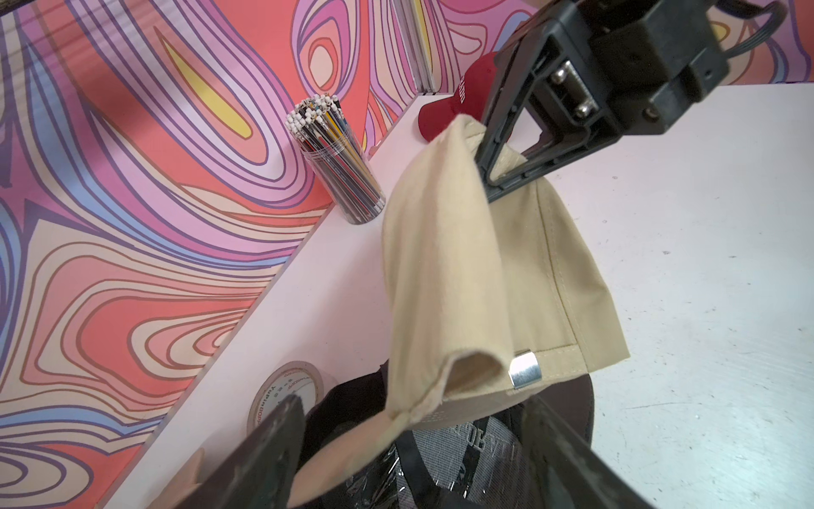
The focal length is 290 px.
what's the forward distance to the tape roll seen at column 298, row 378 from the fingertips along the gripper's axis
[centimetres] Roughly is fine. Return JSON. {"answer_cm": 19}
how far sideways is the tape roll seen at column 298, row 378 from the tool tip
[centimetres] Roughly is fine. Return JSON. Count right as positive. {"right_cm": -14}
